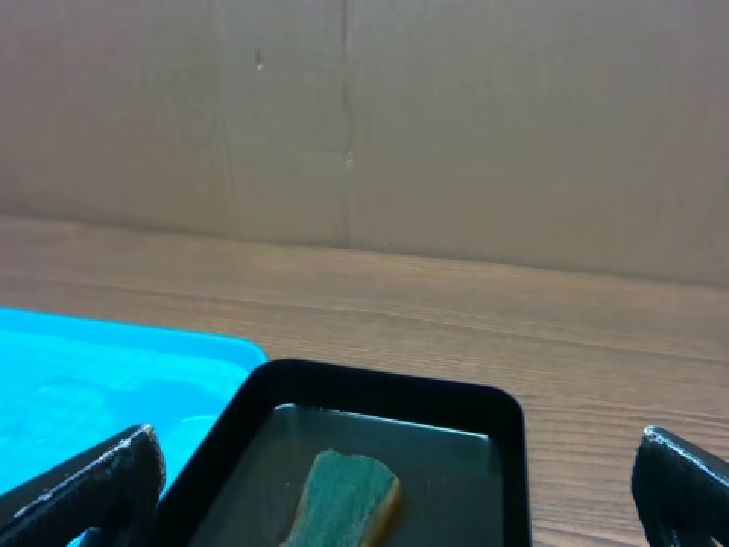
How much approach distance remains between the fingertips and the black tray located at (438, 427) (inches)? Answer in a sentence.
The gripper's remaining advance to be level with the black tray located at (438, 427) is 7.9 inches.
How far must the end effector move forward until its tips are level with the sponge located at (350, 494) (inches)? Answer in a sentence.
Ignoring sideways offset, the sponge located at (350, 494) is ahead of the fingertips along the tool axis by 4.7 inches.
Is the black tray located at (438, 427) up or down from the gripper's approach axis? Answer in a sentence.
For pointing at the black tray located at (438, 427), the required vertical shift in the gripper's own frame is down.
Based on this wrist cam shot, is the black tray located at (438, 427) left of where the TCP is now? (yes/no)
no
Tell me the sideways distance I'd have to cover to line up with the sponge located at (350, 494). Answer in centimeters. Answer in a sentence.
The TCP must translate sideways to align with the sponge located at (350, 494), by 2.5 centimeters to the left.
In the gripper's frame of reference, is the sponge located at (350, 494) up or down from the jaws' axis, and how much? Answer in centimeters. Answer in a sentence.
The up/down move of the end effector in its own frame that lines it up with the sponge located at (350, 494) is 14.8 centimeters down.
